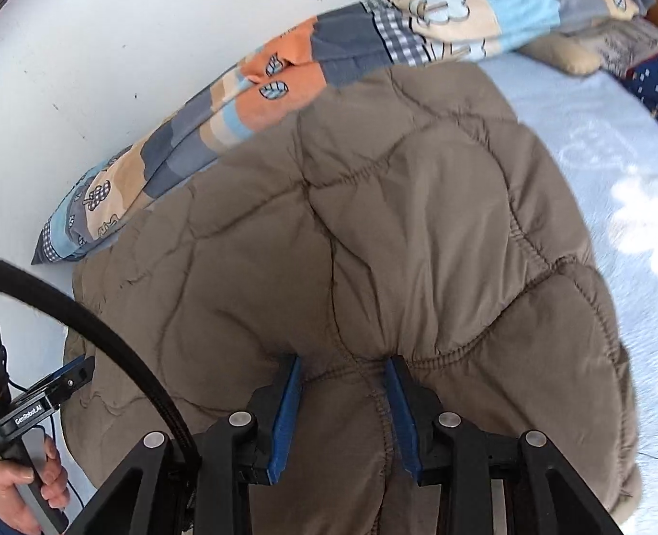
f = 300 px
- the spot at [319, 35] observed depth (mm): 401
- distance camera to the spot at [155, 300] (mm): 167
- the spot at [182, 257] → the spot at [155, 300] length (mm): 33
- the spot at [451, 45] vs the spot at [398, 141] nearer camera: spot at [398, 141]
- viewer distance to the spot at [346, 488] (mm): 89
